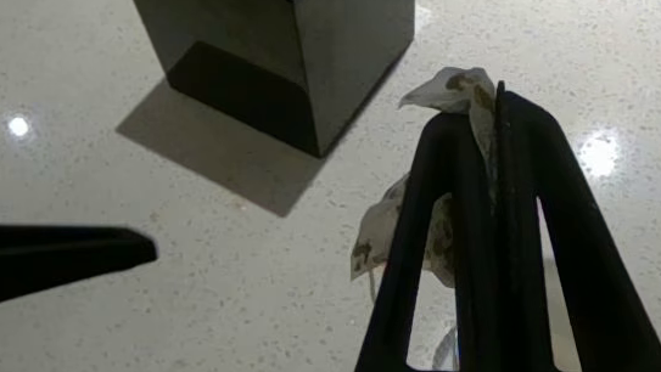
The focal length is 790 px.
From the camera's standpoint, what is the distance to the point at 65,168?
0.563m

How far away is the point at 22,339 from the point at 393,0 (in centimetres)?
31.1

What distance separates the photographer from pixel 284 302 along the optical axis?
1.600 feet

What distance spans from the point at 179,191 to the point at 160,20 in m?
0.113

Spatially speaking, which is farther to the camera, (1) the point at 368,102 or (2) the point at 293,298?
(1) the point at 368,102

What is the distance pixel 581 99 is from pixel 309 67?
0.206 metres

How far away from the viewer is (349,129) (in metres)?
0.547

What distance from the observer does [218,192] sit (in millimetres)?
536

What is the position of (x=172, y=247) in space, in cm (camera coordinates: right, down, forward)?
(-9.8, 3.9, 51.7)

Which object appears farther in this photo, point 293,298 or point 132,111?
point 132,111

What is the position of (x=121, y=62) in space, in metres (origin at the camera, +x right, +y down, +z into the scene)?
(-0.155, -0.093, 0.609)

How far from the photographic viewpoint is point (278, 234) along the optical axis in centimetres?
51.4

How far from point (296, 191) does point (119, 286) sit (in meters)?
0.124

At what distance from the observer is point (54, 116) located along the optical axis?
588 mm

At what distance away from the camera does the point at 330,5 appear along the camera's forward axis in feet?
1.455

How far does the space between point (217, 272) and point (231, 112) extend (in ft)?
0.383

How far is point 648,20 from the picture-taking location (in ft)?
1.873

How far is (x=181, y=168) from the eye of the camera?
551mm

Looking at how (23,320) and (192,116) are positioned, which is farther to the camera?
(192,116)

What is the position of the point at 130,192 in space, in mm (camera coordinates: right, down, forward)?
(-131, 4, 545)

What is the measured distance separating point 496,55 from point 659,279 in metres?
0.203
